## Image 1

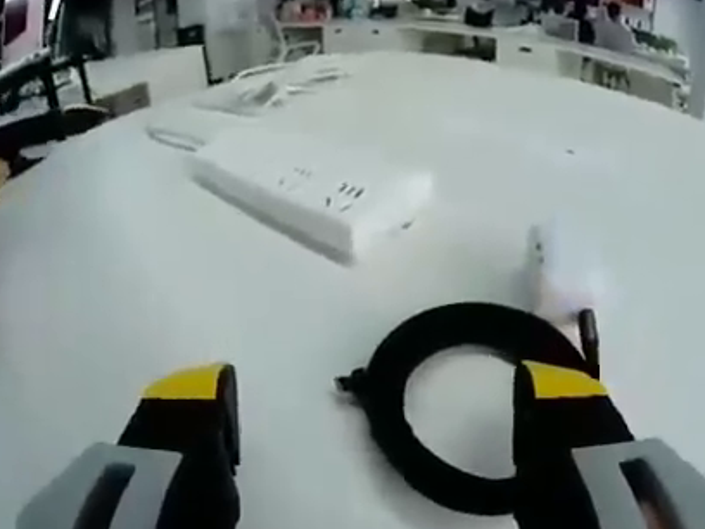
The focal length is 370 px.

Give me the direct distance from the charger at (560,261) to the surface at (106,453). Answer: Approximately 18.0 centimetres
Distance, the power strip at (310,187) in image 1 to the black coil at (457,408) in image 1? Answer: Approximately 16.1 centimetres
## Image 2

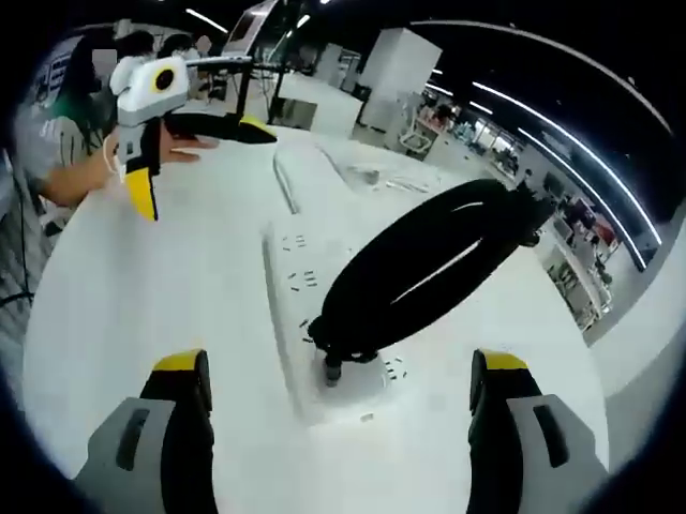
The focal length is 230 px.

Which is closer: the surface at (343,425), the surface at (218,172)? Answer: The surface at (343,425)
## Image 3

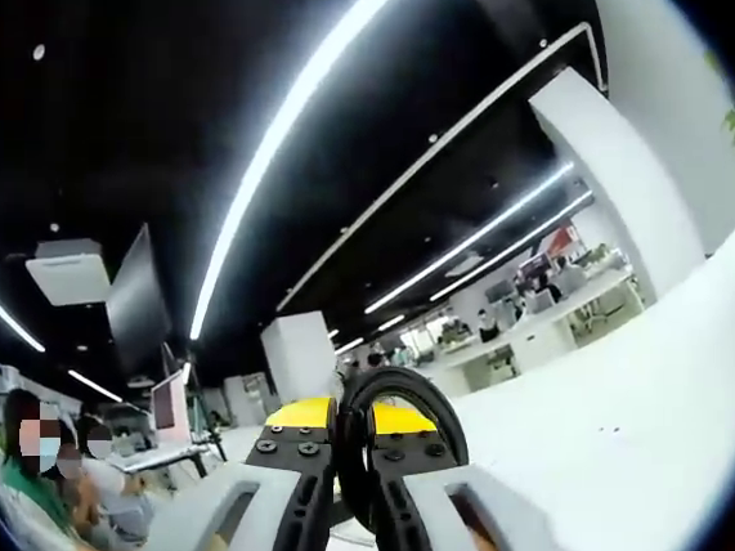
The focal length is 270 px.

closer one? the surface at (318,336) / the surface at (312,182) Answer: The surface at (312,182)
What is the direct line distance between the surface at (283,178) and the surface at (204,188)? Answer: Approximately 78.3 centimetres
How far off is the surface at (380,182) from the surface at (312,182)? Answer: Approximately 75.4 centimetres
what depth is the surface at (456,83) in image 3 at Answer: Approximately 188.6 centimetres
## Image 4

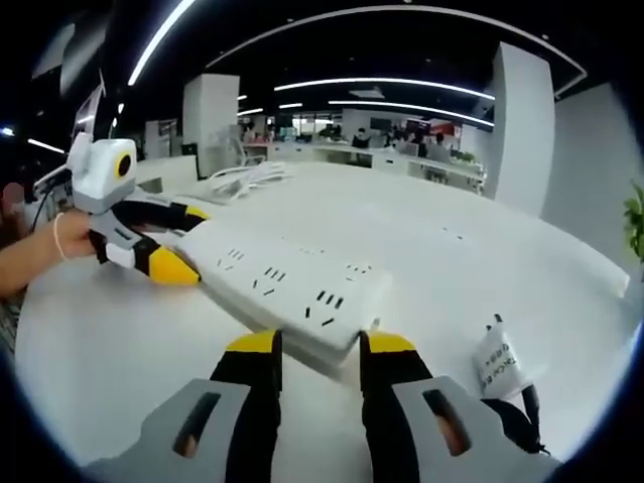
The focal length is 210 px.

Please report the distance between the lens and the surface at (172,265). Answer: Approximately 14.0 centimetres
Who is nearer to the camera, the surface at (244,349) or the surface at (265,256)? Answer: The surface at (244,349)
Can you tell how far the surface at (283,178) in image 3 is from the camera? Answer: Approximately 242.9 centimetres
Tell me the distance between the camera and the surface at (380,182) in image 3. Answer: Approximately 287.3 centimetres
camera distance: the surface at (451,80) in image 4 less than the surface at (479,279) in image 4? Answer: No
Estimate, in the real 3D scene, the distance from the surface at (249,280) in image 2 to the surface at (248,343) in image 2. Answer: Approximately 6.3 centimetres
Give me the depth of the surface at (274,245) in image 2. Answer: Approximately 21.4 centimetres
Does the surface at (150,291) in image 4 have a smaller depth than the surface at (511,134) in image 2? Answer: Yes
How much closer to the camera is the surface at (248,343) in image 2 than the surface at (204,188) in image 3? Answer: 194.1 centimetres
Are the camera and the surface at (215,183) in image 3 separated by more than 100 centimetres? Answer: Yes
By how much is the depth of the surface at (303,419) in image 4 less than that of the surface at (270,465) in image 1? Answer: 4.4 centimetres
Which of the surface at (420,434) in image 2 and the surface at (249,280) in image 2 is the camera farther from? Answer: The surface at (249,280) in image 2
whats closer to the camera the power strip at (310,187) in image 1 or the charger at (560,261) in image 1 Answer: The charger
